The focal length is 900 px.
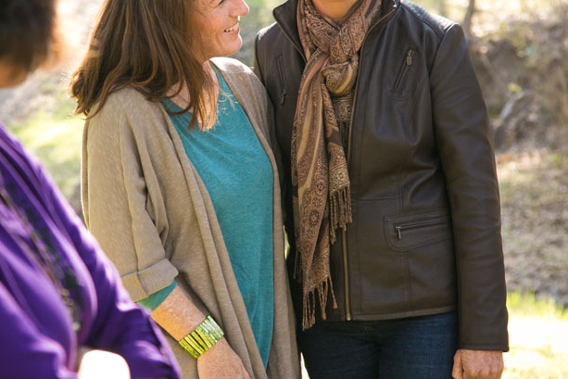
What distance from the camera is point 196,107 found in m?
2.58

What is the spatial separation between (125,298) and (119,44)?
126cm

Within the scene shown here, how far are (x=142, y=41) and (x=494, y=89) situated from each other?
1124cm

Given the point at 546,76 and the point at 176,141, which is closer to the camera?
the point at 176,141

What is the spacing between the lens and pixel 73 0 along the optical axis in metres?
16.2

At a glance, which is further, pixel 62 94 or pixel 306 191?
pixel 62 94

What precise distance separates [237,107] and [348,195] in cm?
43

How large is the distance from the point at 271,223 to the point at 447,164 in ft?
1.81

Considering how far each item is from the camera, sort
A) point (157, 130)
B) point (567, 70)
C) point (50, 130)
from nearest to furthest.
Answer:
point (157, 130) < point (567, 70) < point (50, 130)

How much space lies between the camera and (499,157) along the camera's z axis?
1223 centimetres

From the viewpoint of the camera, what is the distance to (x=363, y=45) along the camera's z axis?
2.77 m

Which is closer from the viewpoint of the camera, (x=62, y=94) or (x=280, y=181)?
(x=280, y=181)

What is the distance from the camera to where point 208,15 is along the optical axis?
8.52 ft

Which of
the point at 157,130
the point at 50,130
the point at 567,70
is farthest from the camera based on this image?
the point at 50,130

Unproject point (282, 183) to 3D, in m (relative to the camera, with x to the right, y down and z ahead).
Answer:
(-0.01, -0.02, 2.94)

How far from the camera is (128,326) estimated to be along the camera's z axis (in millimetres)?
1465

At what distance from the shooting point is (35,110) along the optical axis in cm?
1479

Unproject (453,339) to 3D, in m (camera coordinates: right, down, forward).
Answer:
(0.50, 0.44, 2.78)

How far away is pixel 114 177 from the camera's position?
2499 mm

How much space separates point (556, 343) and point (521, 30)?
22.3 ft

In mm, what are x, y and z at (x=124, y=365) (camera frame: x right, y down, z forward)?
(-244, 269, 1383)

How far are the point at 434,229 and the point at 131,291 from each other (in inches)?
36.2

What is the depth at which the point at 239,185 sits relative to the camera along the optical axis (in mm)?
2614
